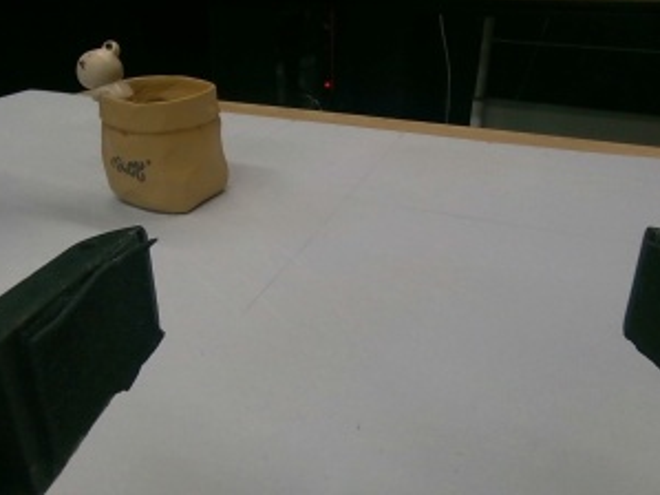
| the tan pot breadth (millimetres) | 78 |
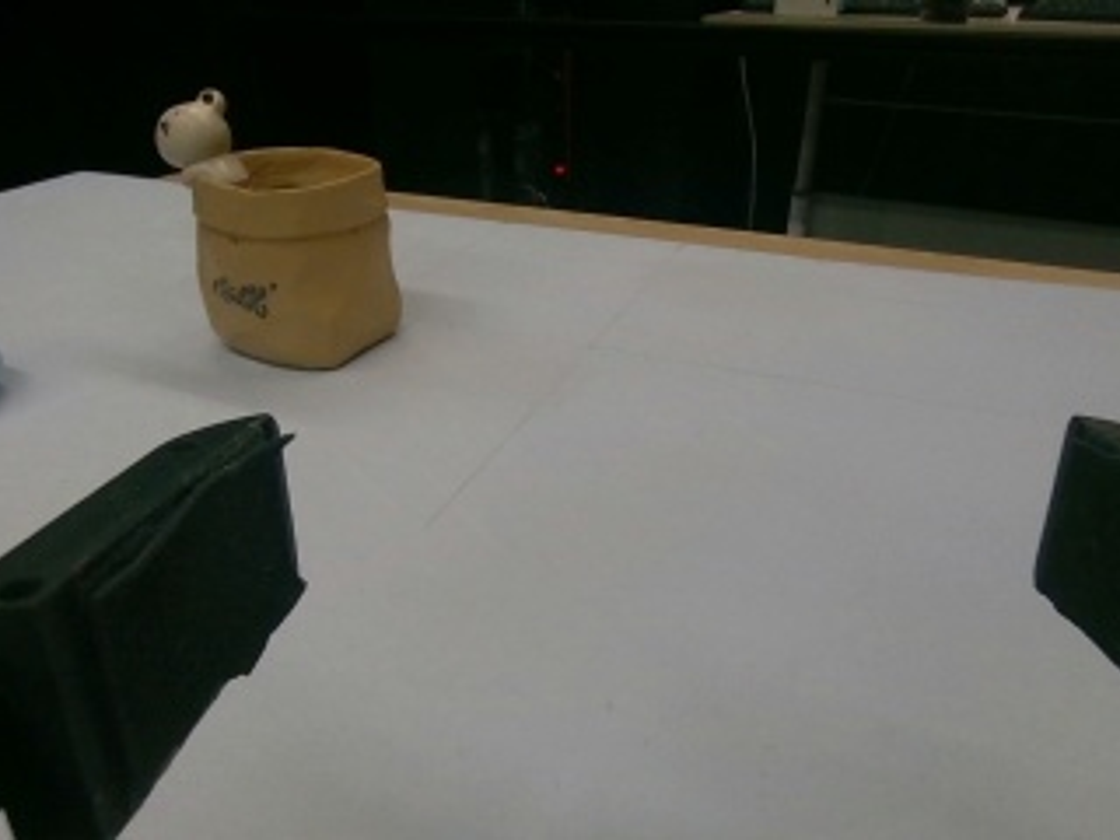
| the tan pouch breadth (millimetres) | 80 |
